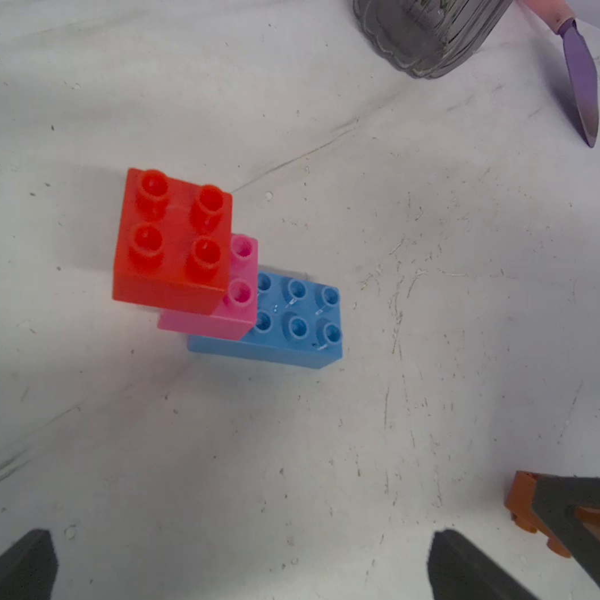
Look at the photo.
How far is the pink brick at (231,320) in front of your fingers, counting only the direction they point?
About 5.5 centimeters along the axis.

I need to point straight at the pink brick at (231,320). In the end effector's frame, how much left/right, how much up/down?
Move 0.5 centimeters to the left and 3.4 centimeters up.

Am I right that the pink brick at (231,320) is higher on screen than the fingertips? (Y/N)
Y.

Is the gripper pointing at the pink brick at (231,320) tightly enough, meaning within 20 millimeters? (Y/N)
N.

